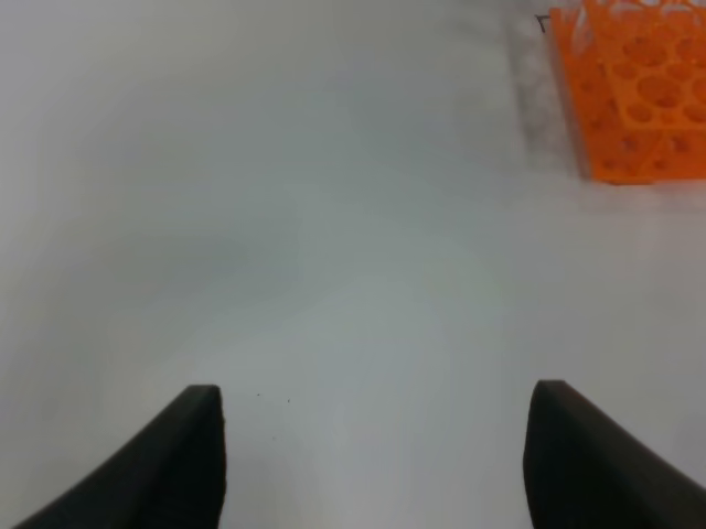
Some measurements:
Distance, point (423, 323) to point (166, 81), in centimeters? I get 19.1 cm.
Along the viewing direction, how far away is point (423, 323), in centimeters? Roughly 26.9 cm from the viewpoint.
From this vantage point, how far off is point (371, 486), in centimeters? Looks like 22.8 cm.
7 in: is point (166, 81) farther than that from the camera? Yes
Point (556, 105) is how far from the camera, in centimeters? Estimated at 35.6 cm.
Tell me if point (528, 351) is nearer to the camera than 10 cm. No
